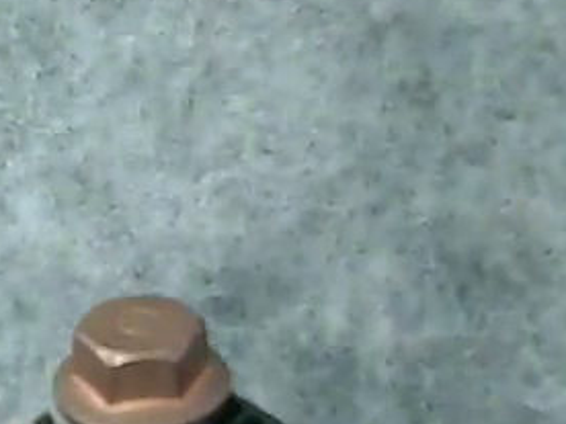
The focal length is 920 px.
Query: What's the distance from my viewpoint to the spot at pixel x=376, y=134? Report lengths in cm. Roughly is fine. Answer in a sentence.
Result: The estimated depth of the spot at pixel x=376, y=134 from the camera is 16 centimeters.
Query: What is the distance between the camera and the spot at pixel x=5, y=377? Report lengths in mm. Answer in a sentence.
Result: The distance between the lens and the spot at pixel x=5, y=377 is 145 millimeters.
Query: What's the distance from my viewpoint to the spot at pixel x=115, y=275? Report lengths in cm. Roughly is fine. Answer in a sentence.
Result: The distance from the camera to the spot at pixel x=115, y=275 is 15 centimeters.
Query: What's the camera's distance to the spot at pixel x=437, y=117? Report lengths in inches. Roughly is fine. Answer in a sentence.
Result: The camera is separated from the spot at pixel x=437, y=117 by 7 inches.
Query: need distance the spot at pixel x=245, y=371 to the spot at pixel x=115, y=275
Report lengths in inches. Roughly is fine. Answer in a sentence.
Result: In the real scene, the spot at pixel x=245, y=371 and the spot at pixel x=115, y=275 are separated by 1 inch, point to point.
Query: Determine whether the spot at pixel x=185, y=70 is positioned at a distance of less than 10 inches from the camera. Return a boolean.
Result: True
